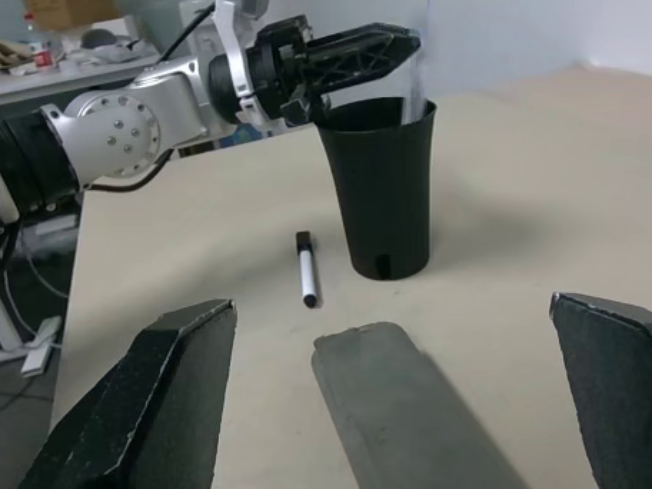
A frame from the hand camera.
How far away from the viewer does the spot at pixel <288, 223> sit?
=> 19.9 inches
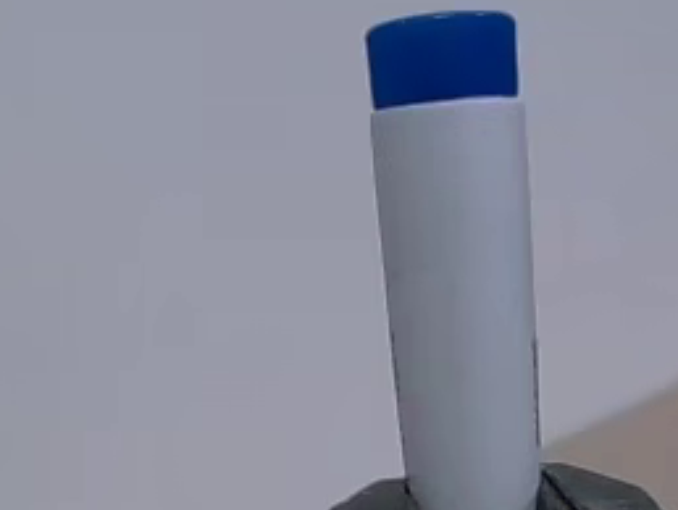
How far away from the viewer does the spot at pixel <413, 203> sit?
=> 3.5 inches
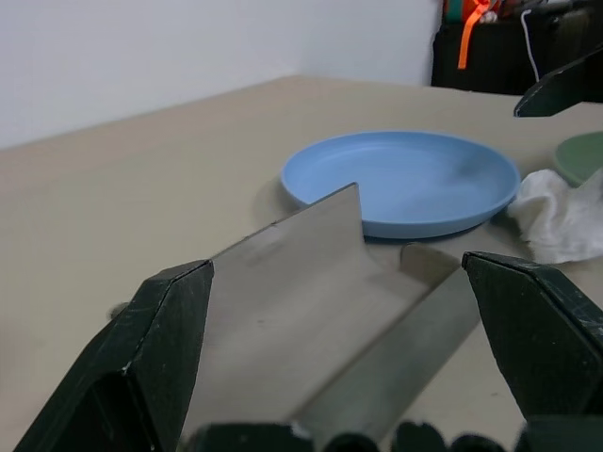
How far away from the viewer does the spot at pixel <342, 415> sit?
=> 5.2 inches
